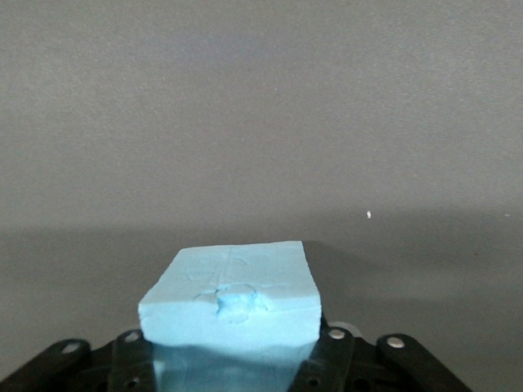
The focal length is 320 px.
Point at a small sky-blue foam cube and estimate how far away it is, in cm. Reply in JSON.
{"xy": [232, 297], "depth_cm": 10.5}
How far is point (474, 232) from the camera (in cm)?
16.5
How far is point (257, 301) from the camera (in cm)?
10.5
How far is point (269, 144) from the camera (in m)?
0.161
